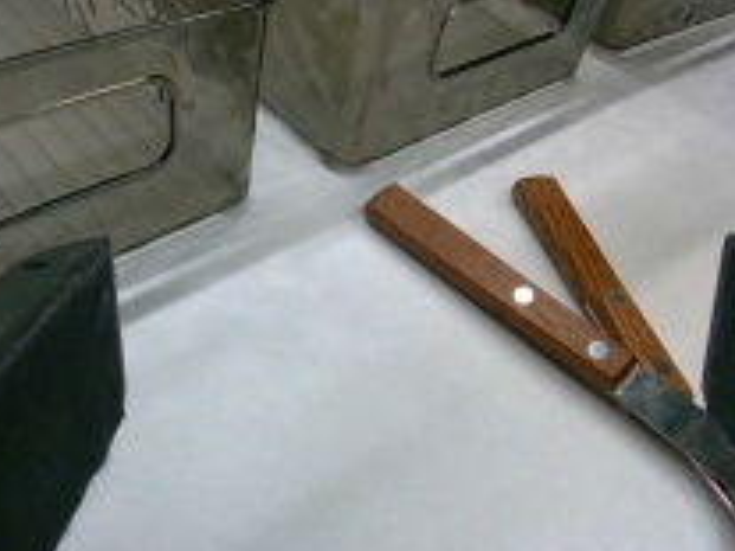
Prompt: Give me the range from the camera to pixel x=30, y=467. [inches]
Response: ~2.9 in

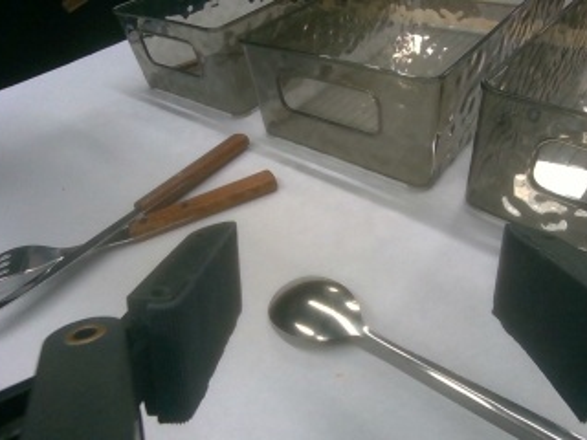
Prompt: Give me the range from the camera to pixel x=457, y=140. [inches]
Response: ~10.0 in

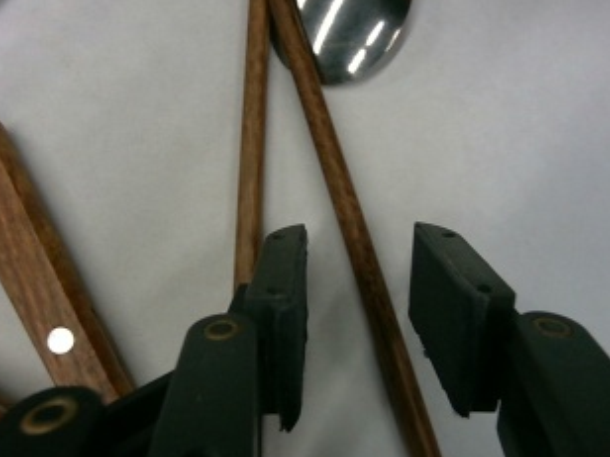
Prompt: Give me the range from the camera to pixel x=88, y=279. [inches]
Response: ~4.6 in

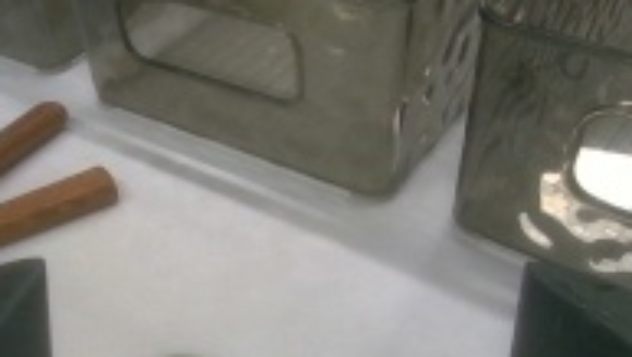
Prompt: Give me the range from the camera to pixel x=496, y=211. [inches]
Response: ~9.3 in

